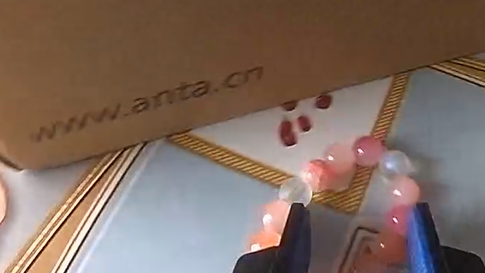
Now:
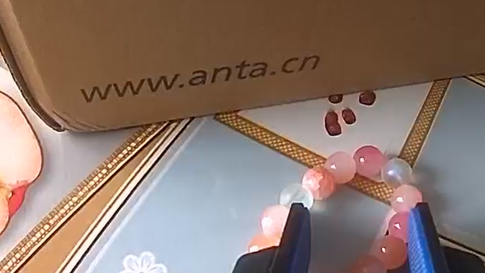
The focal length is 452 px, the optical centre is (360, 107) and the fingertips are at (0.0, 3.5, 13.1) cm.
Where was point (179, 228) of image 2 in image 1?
[141, 259]
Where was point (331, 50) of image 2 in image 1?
[274, 59]
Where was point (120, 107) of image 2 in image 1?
[70, 143]
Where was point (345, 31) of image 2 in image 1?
[281, 39]
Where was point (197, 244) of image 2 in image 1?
out of view
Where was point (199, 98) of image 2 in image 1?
[146, 123]
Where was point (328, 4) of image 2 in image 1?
[254, 15]
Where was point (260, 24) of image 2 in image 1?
[192, 44]
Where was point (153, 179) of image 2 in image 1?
[112, 209]
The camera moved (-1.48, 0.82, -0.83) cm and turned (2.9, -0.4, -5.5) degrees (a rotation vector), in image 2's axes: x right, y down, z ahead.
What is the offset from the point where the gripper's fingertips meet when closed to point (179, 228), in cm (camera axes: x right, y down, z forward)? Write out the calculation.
Match in image 1: (141, 259)
Lens distortion: too large to triangulate
Depth by eye ≈ 12.3 cm
Right of the camera ≈ -5.4 cm
Down from the camera ≈ 3.6 cm
Offset = (right, down, depth) - fingertips = (-5.4, 3.6, 12.3) - (0.0, 3.5, 13.1) = (-5.4, 0.1, -0.8) cm
Is that point where the fingertips would close? no
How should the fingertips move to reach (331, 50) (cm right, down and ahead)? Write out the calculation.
Match in image 1: (274, 59)
Lens distortion: small
Without the rotation = (274, 59) rotated by (-2.9, 0.4, 5.5) degrees = (282, 74)
Disparity in x = 282 - 331 = -49 px
Pixels from centre = 282 - 360 = -78 px
Depth = (focal length · move right - pixels from centre · move ahead) / disparity = (452 · (-1.48) - (-78) · (-0.83)) / (-49) = (-668.96 - 64.74) / (-49) = -733.7 / (-49) = 15.0 cm
Right of the camera = (x - centre x) · depth / focal length = (331 - 360) · 15.0 / 452 = -1.0 cm
Down from the camera = (y - centre y) · depth / focal length = (50 - 107) · 15.0 / 452 = -1.9 cm
Offset = (right, down, depth) - fingertips = (-1.0, -1.9, 15.0) - (0.0, 3.5, 13.1) = (-1.0, -5.4, 1.9) cm
Is that point where the fingertips would close? no
